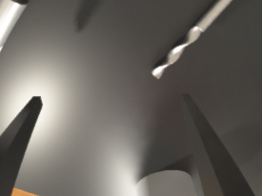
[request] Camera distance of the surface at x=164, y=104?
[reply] 0.174 metres
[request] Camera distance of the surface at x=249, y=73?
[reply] 0.162 metres
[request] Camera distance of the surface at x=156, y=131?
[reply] 0.192 metres
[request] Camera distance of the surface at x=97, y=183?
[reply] 0.238 metres
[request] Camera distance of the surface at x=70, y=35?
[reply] 0.135 metres
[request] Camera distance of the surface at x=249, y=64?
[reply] 0.157 metres
